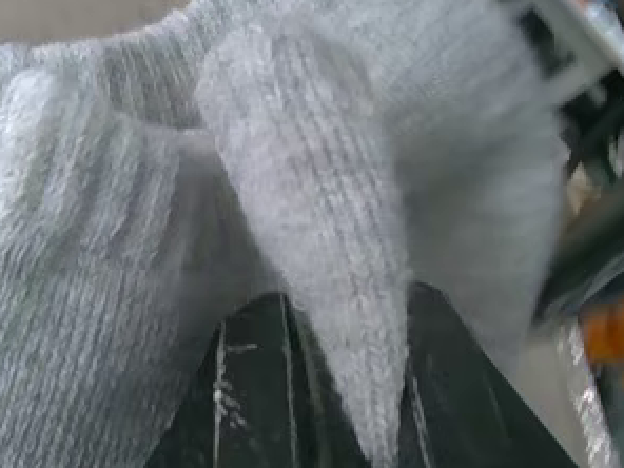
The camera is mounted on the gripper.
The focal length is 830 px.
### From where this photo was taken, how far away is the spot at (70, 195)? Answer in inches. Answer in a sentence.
The depth of the spot at (70, 195) is 3.0 inches.

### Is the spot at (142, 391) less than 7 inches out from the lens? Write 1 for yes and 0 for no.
1

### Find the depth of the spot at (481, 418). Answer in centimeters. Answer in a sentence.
The distance from the camera to the spot at (481, 418) is 6.6 centimeters.

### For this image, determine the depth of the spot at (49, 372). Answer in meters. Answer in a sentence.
In this image, the depth of the spot at (49, 372) is roughly 0.073 meters.

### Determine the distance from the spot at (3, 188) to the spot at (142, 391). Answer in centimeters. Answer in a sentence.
The actual distance between the spot at (3, 188) and the spot at (142, 391) is close to 2.3 centimeters.

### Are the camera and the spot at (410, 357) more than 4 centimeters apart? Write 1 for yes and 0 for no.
1

